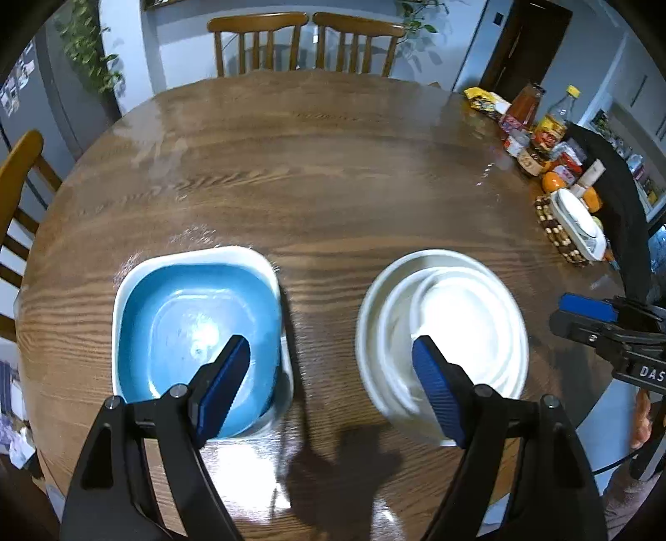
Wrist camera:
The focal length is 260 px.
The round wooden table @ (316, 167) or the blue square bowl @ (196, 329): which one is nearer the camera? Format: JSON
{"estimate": "blue square bowl"}
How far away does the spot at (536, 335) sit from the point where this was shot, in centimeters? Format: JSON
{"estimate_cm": 22.5}
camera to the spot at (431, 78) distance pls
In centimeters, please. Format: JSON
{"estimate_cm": 116.8}
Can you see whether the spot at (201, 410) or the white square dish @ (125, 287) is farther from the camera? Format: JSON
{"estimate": "white square dish @ (125, 287)"}
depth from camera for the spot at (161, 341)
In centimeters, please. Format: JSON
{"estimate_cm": 16.0}
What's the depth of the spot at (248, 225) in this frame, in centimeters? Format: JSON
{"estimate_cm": 24.0}
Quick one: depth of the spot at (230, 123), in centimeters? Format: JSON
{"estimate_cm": 32.8}
